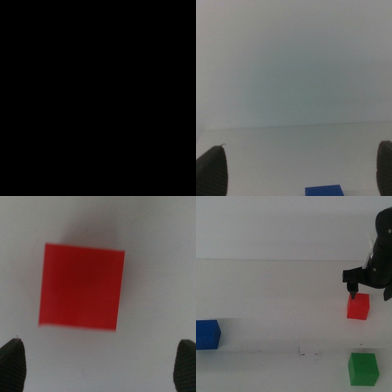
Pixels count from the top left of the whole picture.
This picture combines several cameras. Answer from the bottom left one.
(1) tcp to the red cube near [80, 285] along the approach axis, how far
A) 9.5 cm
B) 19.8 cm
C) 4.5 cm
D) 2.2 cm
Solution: C
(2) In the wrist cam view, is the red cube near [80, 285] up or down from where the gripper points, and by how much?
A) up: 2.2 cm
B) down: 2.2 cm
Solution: A
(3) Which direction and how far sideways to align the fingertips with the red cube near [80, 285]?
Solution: left: 1.0 cm
